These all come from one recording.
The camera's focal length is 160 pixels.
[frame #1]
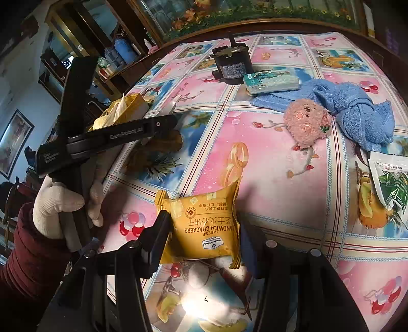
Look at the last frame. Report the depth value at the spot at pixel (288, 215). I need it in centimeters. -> roughly 10.9 cm
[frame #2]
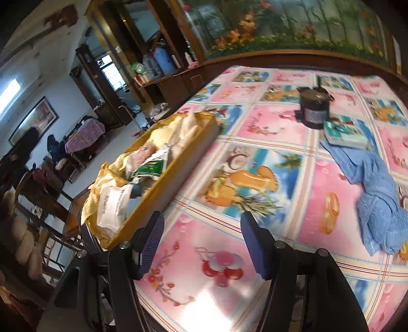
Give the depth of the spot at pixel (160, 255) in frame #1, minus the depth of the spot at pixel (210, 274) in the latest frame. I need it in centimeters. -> -6.0 cm
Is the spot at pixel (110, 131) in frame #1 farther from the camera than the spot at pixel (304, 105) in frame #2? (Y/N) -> N
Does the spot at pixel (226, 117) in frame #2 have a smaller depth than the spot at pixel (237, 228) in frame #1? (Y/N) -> N
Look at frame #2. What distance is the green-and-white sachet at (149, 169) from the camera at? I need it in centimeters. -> roughly 21.9 cm
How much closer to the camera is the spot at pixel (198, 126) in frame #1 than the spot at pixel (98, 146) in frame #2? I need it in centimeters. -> 290.3 cm
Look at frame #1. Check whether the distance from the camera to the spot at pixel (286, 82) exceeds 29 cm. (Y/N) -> N
